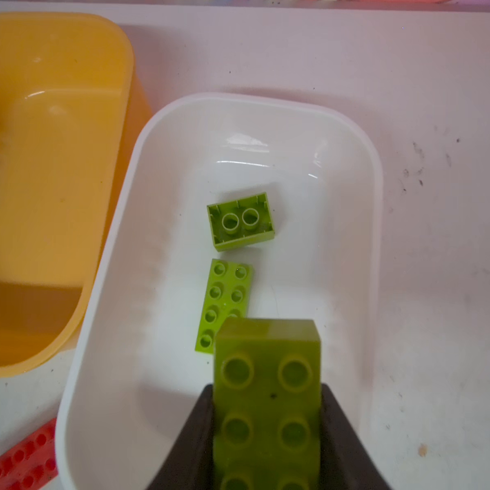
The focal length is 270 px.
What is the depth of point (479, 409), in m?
0.200
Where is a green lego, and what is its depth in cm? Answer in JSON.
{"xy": [266, 361], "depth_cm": 7.8}
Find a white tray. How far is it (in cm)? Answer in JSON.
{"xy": [222, 147], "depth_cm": 22.7}
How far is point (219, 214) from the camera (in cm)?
21.4
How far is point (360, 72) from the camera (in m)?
0.273
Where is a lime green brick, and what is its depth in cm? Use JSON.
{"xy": [228, 290], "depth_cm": 20.0}
